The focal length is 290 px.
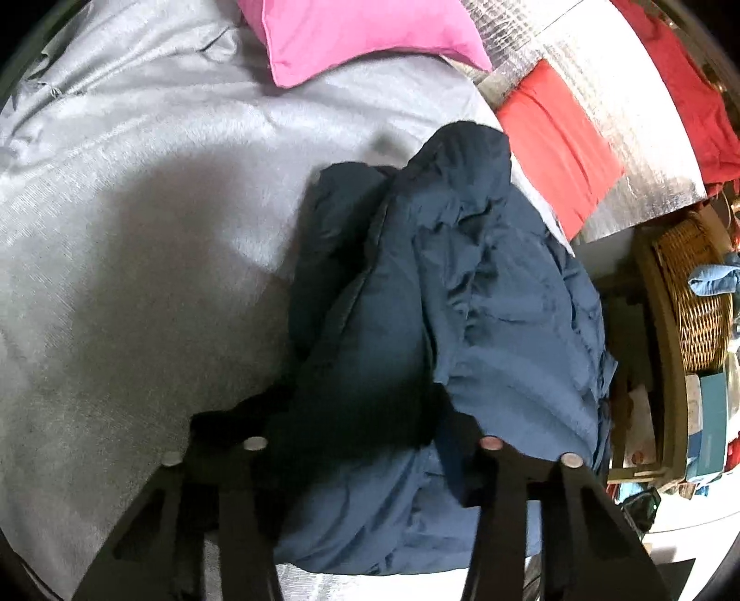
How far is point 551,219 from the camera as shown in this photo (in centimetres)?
48.3

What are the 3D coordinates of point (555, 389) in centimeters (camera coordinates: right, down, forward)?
(12.7, 5.0, 15.7)

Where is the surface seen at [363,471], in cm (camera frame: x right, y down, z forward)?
(-0.2, 5.3, 8.6)

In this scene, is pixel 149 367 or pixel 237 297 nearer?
pixel 149 367

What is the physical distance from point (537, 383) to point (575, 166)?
26.42 inches

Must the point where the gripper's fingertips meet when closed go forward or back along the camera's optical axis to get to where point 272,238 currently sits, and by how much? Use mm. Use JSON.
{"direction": "forward", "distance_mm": 27}

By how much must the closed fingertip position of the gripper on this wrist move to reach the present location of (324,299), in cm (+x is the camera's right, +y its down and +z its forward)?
(-2.0, -4.3, 0.2)

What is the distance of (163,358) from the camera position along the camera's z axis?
11.0cm

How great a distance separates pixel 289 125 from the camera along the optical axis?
0.182 m

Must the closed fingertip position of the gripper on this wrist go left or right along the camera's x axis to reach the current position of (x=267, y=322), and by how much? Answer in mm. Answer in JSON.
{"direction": "left", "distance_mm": 54}

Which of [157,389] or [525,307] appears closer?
[157,389]

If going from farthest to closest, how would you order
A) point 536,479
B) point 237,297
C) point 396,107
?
point 396,107 > point 237,297 > point 536,479

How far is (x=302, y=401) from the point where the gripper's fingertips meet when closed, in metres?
0.043

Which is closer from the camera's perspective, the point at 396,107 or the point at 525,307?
the point at 525,307

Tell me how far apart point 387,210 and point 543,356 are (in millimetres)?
133

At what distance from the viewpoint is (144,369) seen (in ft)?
0.338

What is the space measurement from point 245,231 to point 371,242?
0.255 ft

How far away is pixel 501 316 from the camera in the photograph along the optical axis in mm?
152

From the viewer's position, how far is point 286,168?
0.573 feet

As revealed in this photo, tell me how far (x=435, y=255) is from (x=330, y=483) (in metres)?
0.113

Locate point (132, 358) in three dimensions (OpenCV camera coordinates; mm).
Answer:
(-114, 20, 101)

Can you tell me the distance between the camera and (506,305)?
15.3 centimetres

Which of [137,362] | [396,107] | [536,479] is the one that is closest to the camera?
[536,479]

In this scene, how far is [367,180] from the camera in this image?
0.155 metres

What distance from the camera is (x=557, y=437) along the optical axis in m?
0.149

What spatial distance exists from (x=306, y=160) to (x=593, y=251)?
105.8 cm

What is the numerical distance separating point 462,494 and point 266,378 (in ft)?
0.354
